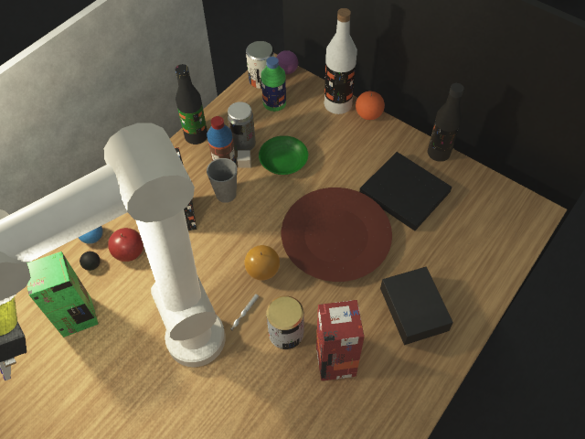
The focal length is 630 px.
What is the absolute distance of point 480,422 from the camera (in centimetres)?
206.3

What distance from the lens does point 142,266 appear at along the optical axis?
4.718 feet

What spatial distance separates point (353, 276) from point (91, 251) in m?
0.580

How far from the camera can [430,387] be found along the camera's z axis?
127.3cm

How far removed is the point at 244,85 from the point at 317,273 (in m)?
0.623

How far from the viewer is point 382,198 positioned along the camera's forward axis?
1501mm

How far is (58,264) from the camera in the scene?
121.5cm

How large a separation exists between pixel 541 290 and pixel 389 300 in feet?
4.011

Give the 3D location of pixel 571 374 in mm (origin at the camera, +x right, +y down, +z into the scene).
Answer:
(970, 539, 2144)

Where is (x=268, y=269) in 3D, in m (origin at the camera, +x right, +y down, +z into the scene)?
(-0.052, 0.107, 1.364)

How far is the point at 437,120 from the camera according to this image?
4.900 ft

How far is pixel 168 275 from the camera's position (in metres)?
1.032

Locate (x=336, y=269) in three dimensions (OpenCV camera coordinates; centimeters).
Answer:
(10.0, 11.2, 141.4)

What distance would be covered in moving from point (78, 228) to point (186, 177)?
0.550ft

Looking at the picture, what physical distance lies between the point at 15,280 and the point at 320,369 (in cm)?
61.7

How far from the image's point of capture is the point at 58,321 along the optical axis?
1291 millimetres

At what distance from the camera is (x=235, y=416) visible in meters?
1.250
